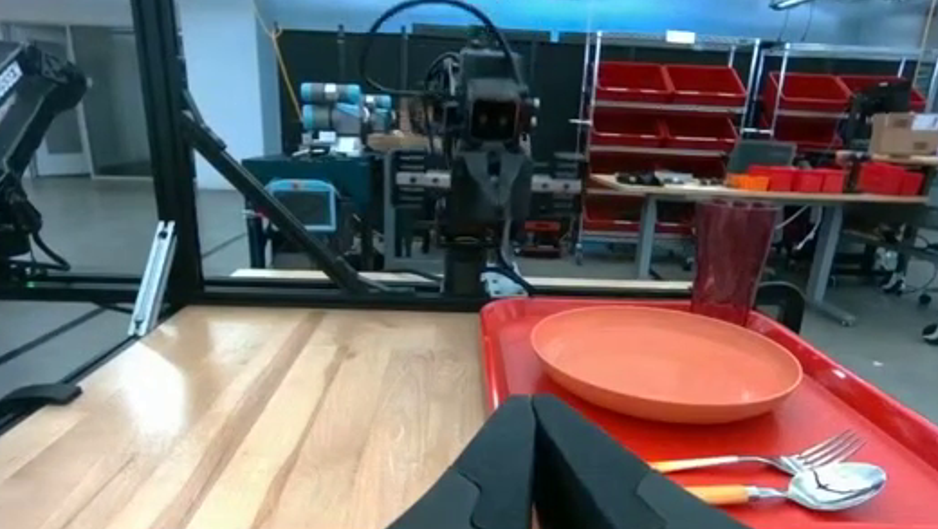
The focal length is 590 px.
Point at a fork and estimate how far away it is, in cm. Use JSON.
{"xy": [841, 446], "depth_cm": 44.5}
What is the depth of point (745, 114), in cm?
398.1
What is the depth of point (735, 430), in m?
0.470
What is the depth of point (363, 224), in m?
2.673
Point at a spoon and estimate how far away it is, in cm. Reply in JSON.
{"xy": [834, 486], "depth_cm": 37.8}
